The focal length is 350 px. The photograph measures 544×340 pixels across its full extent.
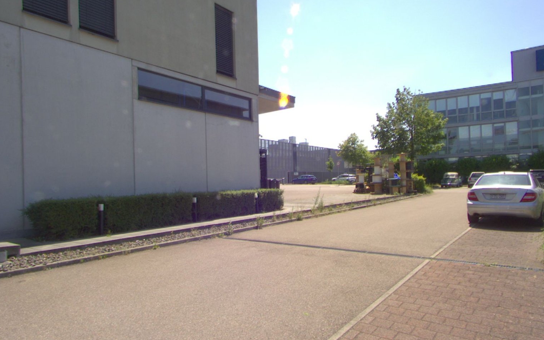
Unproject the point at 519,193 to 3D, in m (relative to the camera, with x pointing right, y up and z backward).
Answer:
(6.37, -0.59, -9.11)

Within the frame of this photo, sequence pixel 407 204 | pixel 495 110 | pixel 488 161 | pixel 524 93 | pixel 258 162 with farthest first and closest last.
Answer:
1. pixel 495 110
2. pixel 524 93
3. pixel 488 161
4. pixel 407 204
5. pixel 258 162

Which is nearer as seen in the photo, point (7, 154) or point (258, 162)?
point (7, 154)

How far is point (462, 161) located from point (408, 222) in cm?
3438

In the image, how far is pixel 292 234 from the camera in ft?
31.0

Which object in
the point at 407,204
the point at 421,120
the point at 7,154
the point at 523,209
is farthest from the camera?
the point at 421,120

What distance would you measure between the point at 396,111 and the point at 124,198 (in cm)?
3515

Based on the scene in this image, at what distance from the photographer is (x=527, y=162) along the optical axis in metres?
36.4

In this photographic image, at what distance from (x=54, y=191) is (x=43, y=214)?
127 centimetres

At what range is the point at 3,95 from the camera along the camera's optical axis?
7.99 metres

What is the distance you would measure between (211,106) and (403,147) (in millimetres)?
27104

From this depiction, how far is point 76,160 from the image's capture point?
915 cm

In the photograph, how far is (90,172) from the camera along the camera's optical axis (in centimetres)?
940

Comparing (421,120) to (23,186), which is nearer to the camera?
(23,186)

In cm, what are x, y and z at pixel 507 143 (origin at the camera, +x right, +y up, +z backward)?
(2715, 289, -4092)

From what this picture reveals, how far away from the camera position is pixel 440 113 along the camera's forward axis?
37524mm

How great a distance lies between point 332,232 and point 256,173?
600 cm

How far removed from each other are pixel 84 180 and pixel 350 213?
10.2 metres

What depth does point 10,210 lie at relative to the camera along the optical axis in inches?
313

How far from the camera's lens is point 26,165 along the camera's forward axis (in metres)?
8.26

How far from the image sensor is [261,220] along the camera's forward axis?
1089 cm

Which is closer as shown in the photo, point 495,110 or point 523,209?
point 523,209

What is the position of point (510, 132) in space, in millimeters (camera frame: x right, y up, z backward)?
(27474, 4106, -40887)
